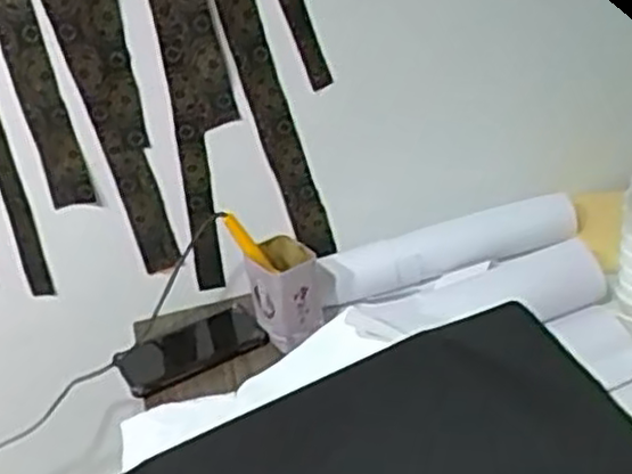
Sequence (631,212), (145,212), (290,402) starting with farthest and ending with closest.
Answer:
(145,212) > (631,212) > (290,402)

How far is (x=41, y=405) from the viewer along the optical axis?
1066 millimetres

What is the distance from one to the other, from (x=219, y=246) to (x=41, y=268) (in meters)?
0.213

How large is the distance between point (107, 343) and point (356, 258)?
1.079 feet

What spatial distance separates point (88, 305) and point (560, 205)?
0.591 metres

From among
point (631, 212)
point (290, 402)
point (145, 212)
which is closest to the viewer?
point (290, 402)

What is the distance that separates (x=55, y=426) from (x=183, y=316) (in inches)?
9.87

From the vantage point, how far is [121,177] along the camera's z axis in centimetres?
97.1

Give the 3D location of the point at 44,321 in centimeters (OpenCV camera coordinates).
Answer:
(-33.1, 10.4, 103.2)

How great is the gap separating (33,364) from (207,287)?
23.3cm

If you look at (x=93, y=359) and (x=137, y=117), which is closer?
(x=137, y=117)

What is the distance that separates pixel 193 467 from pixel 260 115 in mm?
648

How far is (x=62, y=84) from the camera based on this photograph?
0.904 m

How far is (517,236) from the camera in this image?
1.010 m

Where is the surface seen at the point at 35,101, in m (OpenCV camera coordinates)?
(-0.302, -0.145, 0.909)

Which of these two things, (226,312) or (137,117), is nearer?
(137,117)

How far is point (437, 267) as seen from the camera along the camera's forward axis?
102.7 cm

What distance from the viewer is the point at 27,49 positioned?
2.885ft

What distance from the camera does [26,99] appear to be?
2.977 ft

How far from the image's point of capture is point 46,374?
1.051m

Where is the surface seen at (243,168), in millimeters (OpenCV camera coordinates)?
(-86, -81, 986)

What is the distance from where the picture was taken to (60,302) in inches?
40.18

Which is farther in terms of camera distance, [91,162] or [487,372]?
[91,162]
